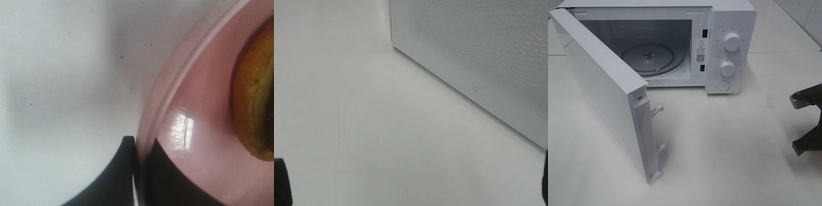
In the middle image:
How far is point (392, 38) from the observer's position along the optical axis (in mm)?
533

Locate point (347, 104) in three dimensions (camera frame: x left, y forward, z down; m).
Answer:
(0.094, 0.471, 0.002)

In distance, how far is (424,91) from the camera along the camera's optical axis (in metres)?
0.49

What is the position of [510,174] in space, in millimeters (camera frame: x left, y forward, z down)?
(-127, 402, 91)

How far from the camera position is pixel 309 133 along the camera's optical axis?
438mm

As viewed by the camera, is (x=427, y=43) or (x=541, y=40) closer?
(x=541, y=40)

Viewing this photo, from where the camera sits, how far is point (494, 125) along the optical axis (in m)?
0.45

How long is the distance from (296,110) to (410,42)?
0.658ft

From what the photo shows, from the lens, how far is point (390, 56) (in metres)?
0.54

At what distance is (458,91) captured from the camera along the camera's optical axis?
0.49 metres

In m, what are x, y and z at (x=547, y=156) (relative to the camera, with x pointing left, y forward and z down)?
(-0.051, 0.118, 0.020)

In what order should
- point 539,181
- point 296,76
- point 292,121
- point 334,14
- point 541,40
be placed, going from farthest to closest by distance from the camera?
point 334,14, point 296,76, point 292,121, point 539,181, point 541,40

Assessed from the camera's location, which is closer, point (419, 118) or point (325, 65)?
point (419, 118)

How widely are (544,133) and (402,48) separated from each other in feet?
0.85

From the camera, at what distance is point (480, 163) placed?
41.2 centimetres

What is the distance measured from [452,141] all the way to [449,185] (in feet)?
0.21

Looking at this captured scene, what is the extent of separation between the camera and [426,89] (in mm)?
494

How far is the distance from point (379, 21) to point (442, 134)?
0.913ft

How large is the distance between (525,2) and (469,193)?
22.6 centimetres

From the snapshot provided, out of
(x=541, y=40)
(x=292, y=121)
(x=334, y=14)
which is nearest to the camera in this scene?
(x=541, y=40)

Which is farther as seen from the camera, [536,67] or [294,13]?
[294,13]

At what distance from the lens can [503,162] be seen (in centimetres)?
41.4

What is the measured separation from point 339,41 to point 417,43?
0.16 m
